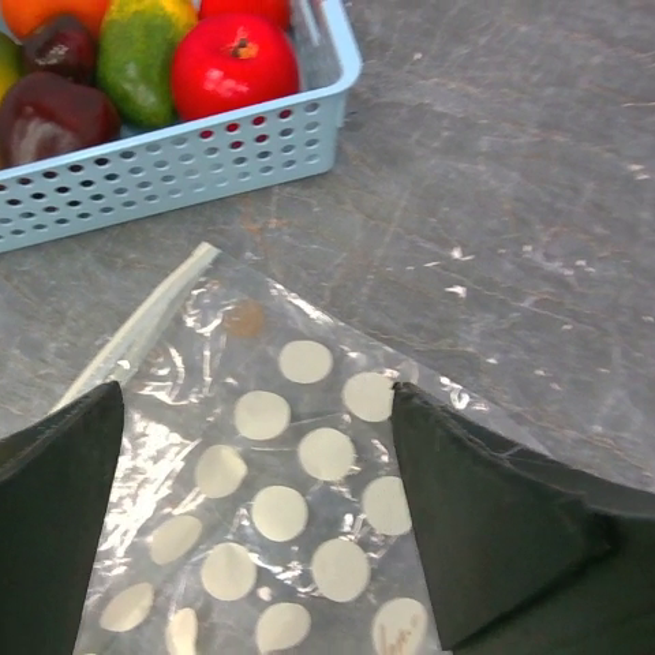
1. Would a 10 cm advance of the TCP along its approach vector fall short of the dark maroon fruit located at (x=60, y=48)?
Yes.
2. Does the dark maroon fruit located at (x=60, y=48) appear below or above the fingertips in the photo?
The dark maroon fruit located at (x=60, y=48) appears above the fingertips in the photo.
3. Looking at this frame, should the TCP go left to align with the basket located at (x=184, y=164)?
Yes.
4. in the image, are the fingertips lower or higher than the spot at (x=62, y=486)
In the image, the fingertips appear higher than the spot at (x=62, y=486).
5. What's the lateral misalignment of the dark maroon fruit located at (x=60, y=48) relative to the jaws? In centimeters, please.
I'd say 12.4 cm left.
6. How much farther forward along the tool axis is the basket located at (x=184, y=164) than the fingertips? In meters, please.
That'd be 0.188 m.
